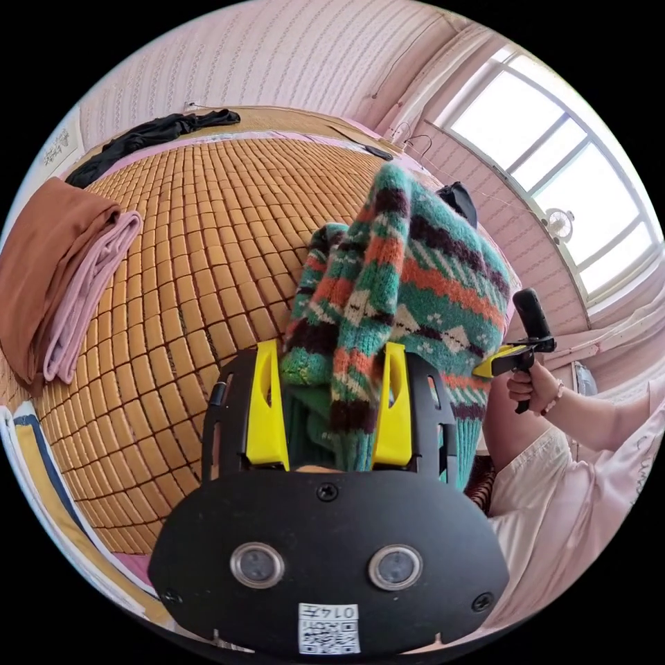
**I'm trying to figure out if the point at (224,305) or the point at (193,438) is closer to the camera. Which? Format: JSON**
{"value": "point at (193,438)"}

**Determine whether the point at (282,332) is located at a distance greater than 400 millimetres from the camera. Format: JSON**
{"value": false}

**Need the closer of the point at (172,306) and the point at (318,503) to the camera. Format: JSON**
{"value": "point at (318,503)"}

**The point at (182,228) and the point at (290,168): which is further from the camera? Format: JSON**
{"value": "point at (290,168)"}

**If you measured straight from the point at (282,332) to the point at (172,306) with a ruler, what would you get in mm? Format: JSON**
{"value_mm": 146}

